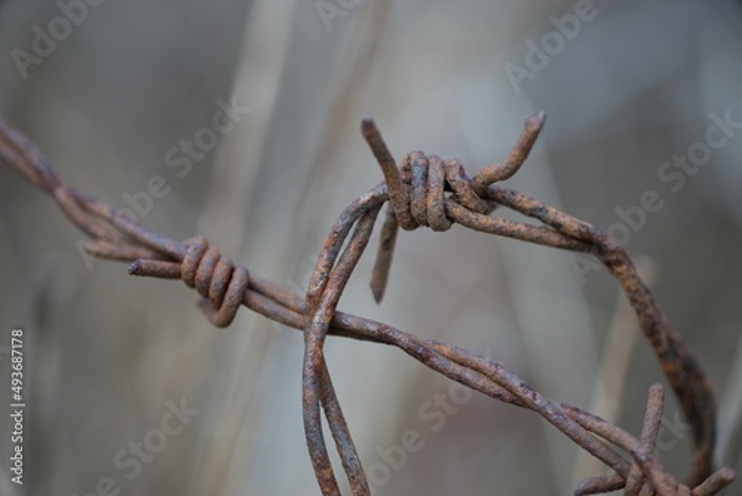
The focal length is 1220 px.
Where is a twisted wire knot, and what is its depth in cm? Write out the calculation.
Pixel: (204, 278)
Edge pixels: (135, 260), (244, 297)
Span in the image = sqrt((244 - 135)^2 + (297 - 260)^2) = 115 px
Physical span ≈ 2.5 cm
Depth = focal length * physical span / span in the image = 1220 * 2.5 / 115 = 26.5 cm
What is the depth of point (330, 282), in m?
0.252
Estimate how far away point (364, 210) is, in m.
0.251
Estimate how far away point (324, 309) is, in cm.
25.1
